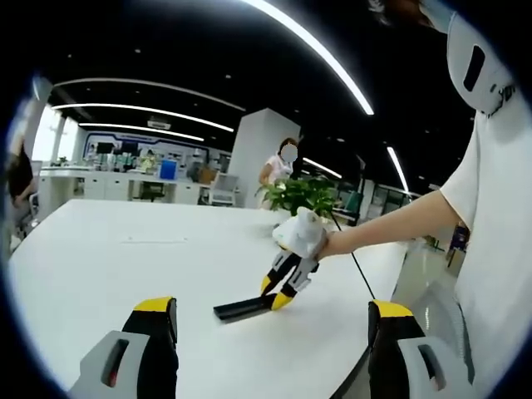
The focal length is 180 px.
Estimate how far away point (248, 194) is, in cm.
299.8
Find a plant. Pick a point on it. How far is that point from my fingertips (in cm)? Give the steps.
Where the fingertips would meet: pixel (271, 280), depth ≈ 12.4 cm
Plant: pixel (288, 194), depth ≈ 81.2 cm
Forward = object depth − fingertip depth = 81.2 − 12.4 = 68.8 cm
Right of the fingertips ≈ 6.8 cm
Down from the fingertips ≈ -13.5 cm
Total distance = √(forward² + right² + down²) = √(68.8² + 6.8² + (-13.5)²) = 70.4 cm
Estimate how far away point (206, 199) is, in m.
2.789
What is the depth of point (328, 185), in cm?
84.8
